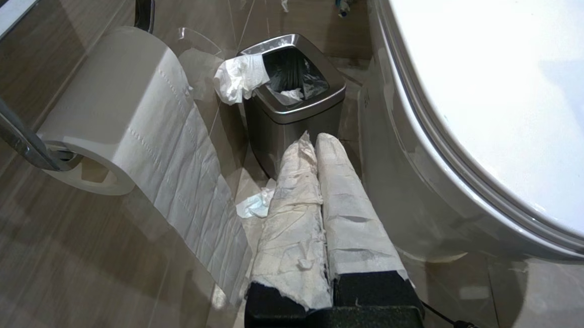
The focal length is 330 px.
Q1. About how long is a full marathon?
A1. About 42 kilometres

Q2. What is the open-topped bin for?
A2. Holding rubbish

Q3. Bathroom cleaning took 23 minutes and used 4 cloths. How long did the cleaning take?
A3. 23 minutes

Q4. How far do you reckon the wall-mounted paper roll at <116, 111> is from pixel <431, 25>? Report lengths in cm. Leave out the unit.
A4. 46.4

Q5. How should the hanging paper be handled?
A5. Pull it gently, since it can tear easily.

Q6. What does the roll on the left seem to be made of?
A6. It seems to be made of thin white paper.

